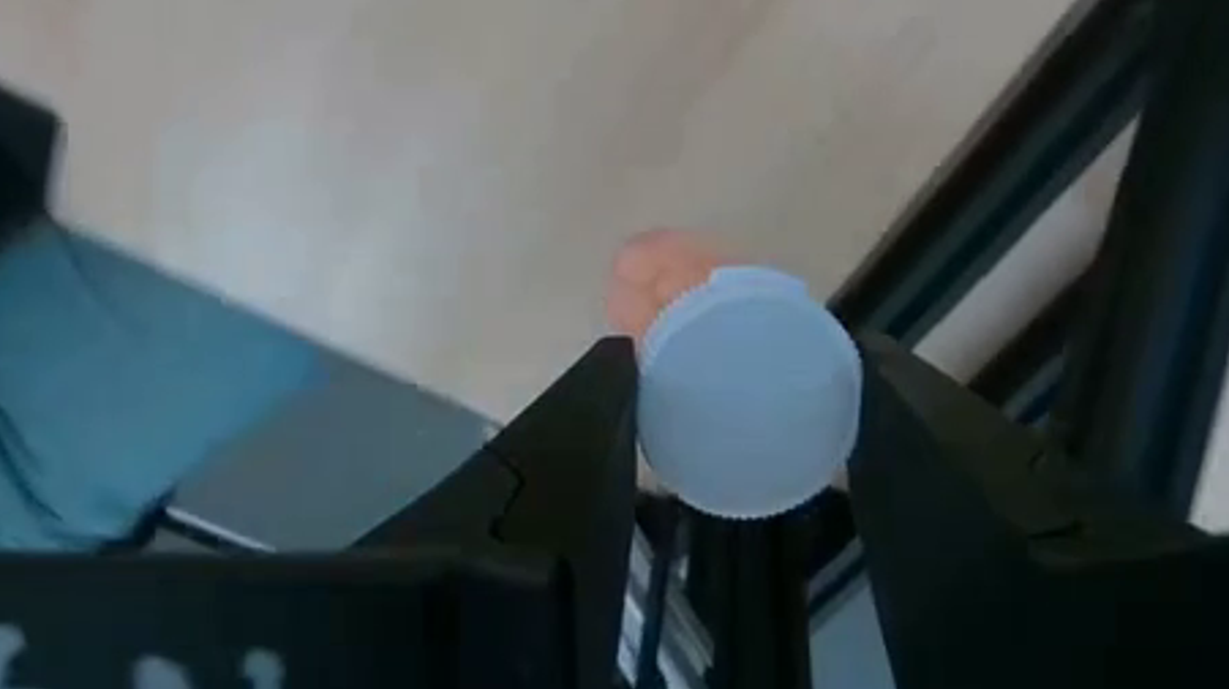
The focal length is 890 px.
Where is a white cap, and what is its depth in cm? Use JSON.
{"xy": [748, 409], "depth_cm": 9.9}
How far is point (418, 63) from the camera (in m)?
0.21
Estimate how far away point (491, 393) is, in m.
0.26
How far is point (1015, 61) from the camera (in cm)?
18.7
